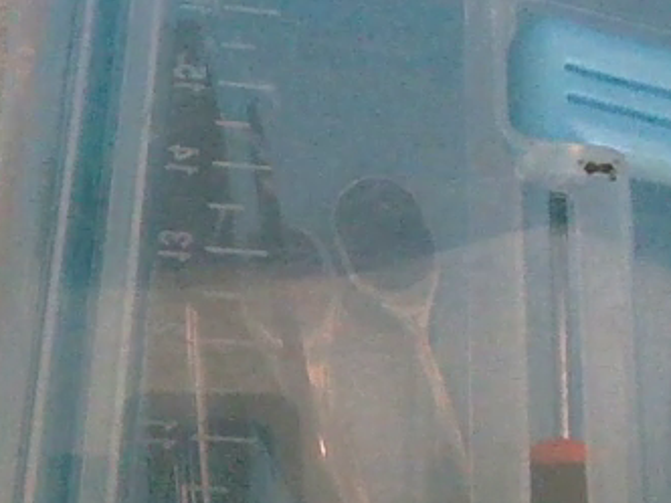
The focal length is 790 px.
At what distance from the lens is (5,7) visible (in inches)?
8.84

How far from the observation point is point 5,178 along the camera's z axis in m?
0.208

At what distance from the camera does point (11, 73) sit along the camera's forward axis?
0.218 meters

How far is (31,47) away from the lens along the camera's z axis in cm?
22.1

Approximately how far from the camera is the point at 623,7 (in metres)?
0.259
